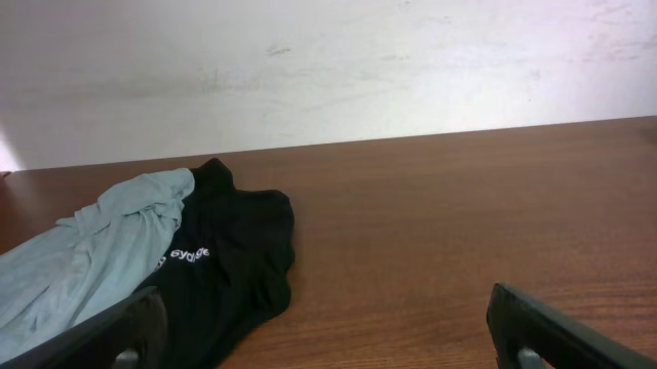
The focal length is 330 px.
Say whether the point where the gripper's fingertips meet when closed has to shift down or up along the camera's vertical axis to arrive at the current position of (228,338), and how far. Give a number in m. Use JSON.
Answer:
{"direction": "down", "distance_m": 0.091}

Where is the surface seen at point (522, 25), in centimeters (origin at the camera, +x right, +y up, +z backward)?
(31.6, 26.4, -54.2)

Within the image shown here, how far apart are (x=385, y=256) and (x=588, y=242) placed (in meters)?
0.216

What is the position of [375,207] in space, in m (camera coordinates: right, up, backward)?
(0.060, -0.029, -0.434)

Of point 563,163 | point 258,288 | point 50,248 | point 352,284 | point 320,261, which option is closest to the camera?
point 258,288

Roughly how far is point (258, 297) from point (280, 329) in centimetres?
3.3

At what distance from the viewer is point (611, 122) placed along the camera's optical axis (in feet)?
2.041

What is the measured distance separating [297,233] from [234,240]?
77mm

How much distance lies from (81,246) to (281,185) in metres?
0.253

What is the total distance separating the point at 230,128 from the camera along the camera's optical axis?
60.6cm

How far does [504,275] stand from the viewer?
0.318 meters

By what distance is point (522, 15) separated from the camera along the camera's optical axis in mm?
535

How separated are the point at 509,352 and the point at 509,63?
2.005 ft

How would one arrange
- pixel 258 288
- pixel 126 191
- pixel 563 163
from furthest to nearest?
pixel 563 163, pixel 126 191, pixel 258 288

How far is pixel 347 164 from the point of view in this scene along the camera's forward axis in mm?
546

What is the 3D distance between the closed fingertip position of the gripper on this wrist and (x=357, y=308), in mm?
218

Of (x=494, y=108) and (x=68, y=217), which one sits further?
(x=494, y=108)

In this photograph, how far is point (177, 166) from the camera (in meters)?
0.586

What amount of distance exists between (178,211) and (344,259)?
206 millimetres

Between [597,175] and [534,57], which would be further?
[534,57]

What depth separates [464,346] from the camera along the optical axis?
0.258 meters

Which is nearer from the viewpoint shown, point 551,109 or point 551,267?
point 551,267

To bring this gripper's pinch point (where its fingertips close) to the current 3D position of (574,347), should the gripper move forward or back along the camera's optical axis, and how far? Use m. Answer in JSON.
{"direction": "back", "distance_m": 0.032}

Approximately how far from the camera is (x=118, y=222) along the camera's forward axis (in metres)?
0.374

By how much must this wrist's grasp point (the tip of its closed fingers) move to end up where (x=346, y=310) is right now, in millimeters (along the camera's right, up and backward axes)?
(16, -78, -201)

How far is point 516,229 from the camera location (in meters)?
0.375

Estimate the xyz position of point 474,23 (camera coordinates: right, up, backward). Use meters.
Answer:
(0.236, 0.264, -0.537)
